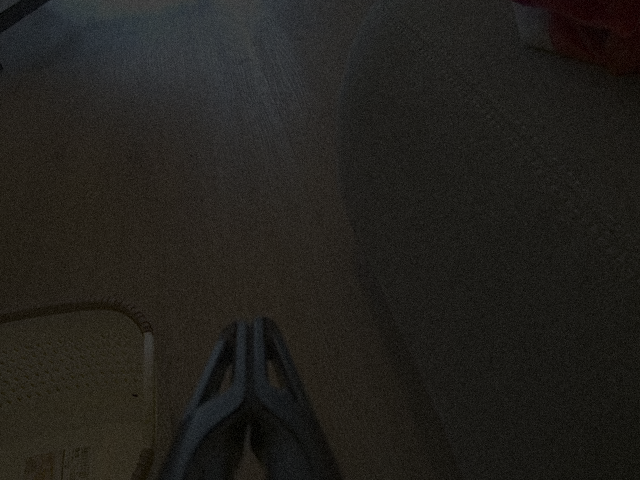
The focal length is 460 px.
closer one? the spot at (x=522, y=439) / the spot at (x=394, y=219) spot at (x=522, y=439)
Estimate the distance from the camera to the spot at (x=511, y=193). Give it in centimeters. 26.8
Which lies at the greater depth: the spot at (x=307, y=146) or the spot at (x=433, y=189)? spot at (x=307, y=146)
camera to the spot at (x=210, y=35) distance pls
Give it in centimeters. 120.1
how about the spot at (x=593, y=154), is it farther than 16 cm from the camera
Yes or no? Yes
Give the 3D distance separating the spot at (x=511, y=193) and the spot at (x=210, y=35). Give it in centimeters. 113.9
